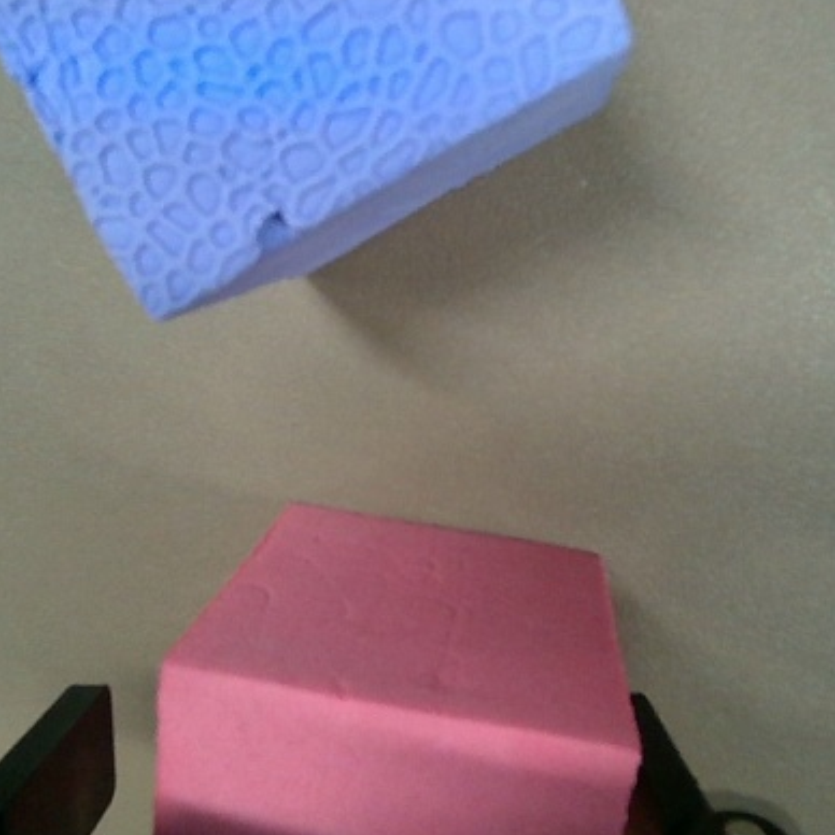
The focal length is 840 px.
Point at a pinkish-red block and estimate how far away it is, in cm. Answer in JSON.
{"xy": [397, 741], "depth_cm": 10.1}
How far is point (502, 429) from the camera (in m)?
0.151
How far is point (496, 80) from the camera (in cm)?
8.0
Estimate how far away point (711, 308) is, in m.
0.141
